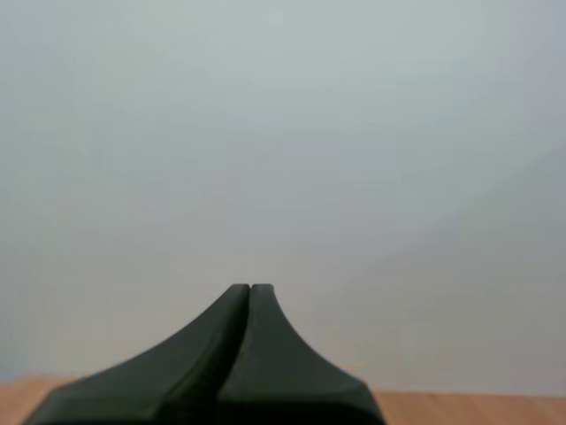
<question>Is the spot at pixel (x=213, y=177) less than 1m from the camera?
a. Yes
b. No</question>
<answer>a. Yes</answer>
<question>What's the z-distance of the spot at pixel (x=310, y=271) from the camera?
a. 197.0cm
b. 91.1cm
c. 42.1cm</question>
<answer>c. 42.1cm</answer>
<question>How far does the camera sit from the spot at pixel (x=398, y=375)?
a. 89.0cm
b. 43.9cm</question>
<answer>b. 43.9cm</answer>
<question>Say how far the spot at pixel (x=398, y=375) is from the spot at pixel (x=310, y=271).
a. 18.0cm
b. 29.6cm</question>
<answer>a. 18.0cm</answer>
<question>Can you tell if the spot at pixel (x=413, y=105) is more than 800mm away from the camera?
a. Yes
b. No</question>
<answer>b. No</answer>
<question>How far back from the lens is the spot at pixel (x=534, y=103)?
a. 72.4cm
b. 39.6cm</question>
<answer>b. 39.6cm</answer>
